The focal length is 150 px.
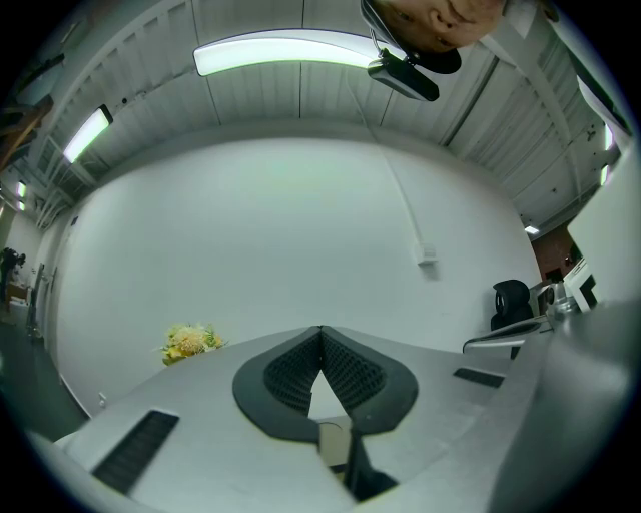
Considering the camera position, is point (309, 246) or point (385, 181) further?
point (385, 181)

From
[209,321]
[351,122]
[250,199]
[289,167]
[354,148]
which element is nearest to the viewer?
[209,321]

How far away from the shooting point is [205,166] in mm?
720

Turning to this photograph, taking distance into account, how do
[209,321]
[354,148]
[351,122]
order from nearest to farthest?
[209,321], [354,148], [351,122]

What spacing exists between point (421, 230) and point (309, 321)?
0.628 metres

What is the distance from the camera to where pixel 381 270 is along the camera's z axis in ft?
1.819

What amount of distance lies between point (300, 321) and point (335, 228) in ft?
1.219

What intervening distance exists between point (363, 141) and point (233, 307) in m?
1.182

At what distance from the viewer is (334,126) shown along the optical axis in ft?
2.992

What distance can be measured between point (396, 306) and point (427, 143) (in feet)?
4.588

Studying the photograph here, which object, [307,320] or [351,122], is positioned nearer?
[307,320]

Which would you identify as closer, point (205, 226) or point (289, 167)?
point (205, 226)

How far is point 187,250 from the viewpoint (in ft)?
1.759

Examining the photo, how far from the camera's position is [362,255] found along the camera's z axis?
0.570 m

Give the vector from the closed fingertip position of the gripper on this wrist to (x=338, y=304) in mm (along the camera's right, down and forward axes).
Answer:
(52, 115, 394)

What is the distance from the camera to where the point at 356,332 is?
47.1cm

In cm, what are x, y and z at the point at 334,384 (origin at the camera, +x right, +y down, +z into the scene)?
(1.0, 9.3, 8.9)

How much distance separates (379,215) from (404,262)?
230 millimetres

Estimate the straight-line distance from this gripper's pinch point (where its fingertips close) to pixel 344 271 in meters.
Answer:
0.442

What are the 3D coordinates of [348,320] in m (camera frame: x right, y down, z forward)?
(0.093, 0.221, 0.486)

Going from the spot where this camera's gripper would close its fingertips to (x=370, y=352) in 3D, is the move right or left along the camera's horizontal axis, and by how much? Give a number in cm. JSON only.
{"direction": "right", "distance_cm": 2.0}

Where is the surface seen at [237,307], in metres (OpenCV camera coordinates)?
(-0.292, 0.183, 0.479)

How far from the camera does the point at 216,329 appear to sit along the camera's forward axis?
1.458 feet

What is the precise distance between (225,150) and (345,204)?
0.873 meters

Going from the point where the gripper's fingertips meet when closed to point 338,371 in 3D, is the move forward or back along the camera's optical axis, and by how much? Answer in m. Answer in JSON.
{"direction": "back", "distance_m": 0.023}

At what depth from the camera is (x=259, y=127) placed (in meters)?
0.884

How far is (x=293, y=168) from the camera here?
718 mm
